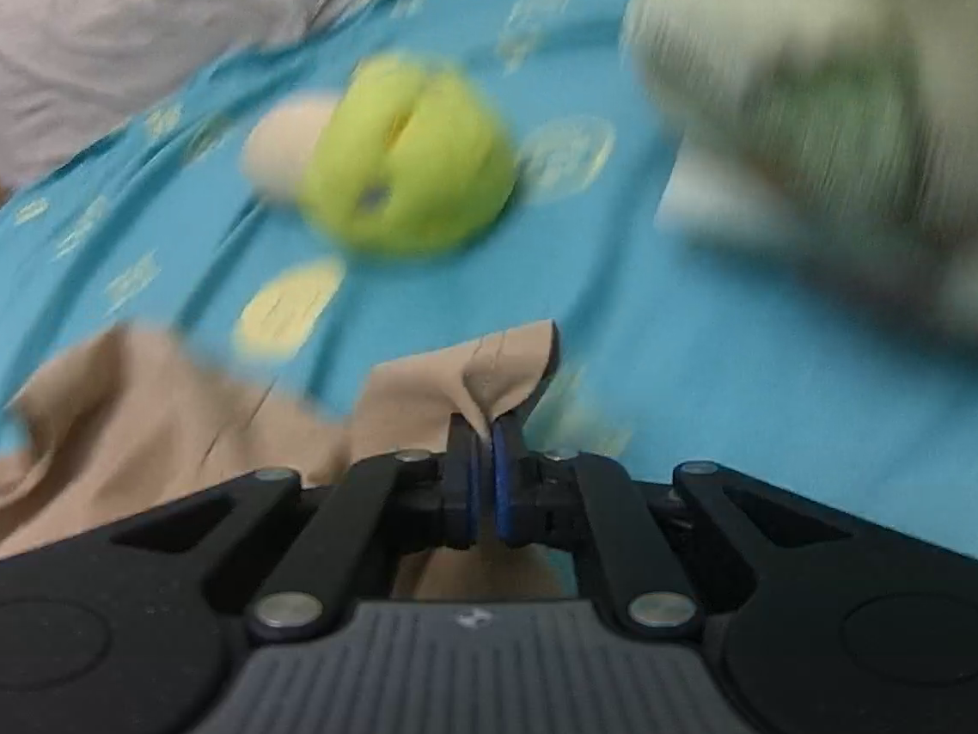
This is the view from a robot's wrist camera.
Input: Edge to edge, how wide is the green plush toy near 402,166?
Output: 5.1 inches.
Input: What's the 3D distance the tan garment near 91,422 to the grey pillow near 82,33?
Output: 28.7 inches.
